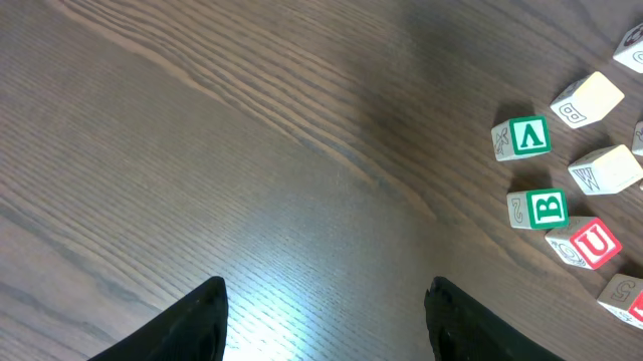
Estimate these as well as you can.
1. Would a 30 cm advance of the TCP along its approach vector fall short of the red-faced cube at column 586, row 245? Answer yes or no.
No.
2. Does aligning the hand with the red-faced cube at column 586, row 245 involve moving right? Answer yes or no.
Yes.
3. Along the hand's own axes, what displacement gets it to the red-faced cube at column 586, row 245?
Right 20.4 cm; down 8.3 cm; forward 13.3 cm.
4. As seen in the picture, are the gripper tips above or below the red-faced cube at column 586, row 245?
Below.
